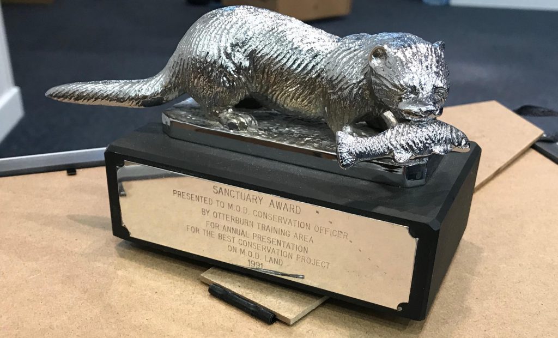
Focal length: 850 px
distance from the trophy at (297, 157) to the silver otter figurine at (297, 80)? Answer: 4.1 centimeters.
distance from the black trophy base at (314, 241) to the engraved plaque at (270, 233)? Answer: 2.6 centimeters.
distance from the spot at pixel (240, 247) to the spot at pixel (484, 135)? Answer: 25.0 centimeters.
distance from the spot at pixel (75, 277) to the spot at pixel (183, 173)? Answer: 8.7 centimeters.
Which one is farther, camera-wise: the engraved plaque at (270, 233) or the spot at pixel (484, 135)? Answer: The spot at pixel (484, 135).
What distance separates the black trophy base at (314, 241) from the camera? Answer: 43.2 centimeters.
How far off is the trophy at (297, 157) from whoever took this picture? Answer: 46.0 centimeters.
